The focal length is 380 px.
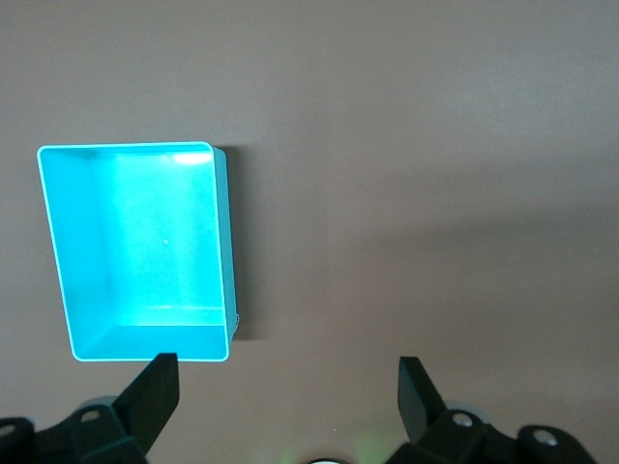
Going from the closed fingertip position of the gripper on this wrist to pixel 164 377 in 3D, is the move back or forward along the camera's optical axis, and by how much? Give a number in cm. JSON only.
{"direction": "back", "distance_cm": 2.8}

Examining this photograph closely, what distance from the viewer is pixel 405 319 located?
0.647 metres

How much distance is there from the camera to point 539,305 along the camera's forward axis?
0.636 m

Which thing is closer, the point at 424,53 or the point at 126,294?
the point at 424,53

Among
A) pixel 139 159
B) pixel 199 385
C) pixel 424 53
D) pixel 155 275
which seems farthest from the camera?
pixel 199 385

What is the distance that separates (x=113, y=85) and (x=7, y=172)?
233 mm

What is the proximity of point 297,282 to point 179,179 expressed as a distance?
257 millimetres

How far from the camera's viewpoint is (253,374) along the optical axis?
2.223 feet

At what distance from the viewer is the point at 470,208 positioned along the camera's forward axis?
1.975ft

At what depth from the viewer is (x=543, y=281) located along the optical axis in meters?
0.626

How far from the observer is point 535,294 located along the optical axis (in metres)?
0.632

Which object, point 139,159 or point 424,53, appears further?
point 139,159

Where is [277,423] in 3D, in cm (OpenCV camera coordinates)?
(-6.7, 35.2, 69.9)

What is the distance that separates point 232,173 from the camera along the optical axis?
1.962 ft

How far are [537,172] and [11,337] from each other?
947mm

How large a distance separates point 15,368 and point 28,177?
0.359m

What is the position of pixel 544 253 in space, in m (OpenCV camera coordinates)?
(0.383, 0.029, 0.616)

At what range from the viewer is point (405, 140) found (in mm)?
581

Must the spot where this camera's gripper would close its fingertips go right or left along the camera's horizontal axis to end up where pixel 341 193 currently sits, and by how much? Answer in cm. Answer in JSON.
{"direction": "right", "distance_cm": 5.7}

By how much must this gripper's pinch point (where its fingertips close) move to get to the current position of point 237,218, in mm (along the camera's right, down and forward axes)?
(-113, -91, 450)

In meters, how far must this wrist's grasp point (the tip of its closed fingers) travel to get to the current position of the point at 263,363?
0.540

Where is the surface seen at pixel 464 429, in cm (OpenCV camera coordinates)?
(4.1, 5.3, 10.1)

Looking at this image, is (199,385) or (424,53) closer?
(424,53)

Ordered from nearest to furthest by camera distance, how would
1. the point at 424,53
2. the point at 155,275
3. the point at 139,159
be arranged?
the point at 424,53 → the point at 139,159 → the point at 155,275

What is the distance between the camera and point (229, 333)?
58.6cm

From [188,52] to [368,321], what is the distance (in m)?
0.518

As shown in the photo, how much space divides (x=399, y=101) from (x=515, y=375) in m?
0.519
